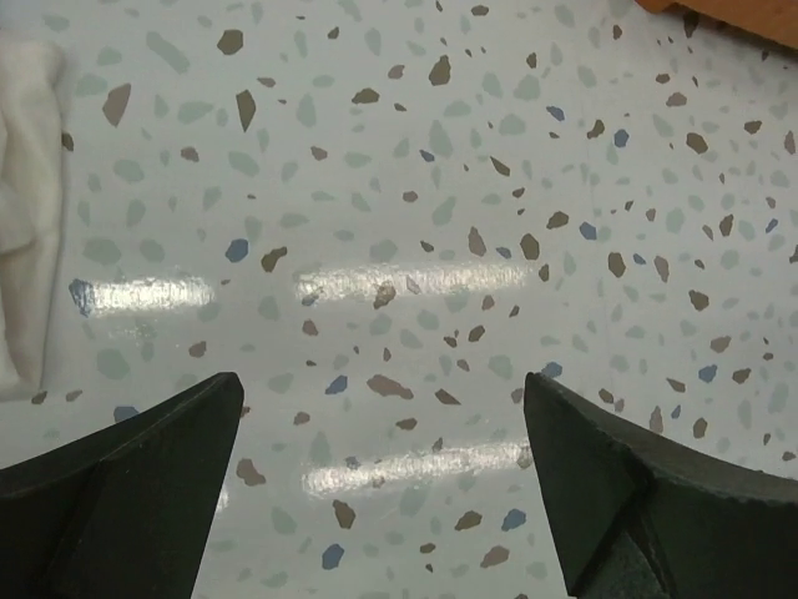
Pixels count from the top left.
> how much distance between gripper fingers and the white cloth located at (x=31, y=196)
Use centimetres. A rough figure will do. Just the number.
26
